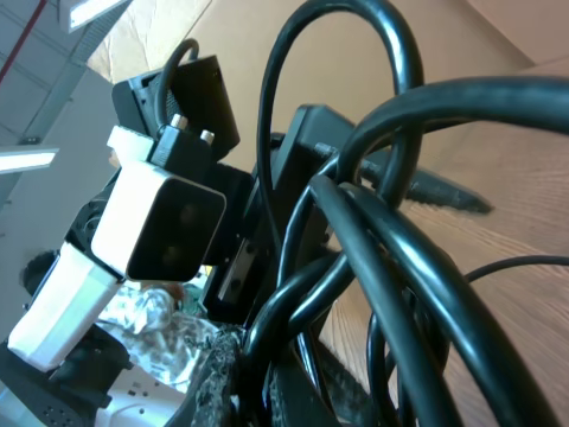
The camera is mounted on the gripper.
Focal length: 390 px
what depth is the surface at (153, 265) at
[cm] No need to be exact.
16 cm
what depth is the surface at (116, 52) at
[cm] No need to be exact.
96 cm
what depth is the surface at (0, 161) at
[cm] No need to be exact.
334 cm
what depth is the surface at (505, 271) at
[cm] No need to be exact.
56 cm
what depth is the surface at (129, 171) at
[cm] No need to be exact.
15 cm
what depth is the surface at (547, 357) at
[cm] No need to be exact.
42 cm
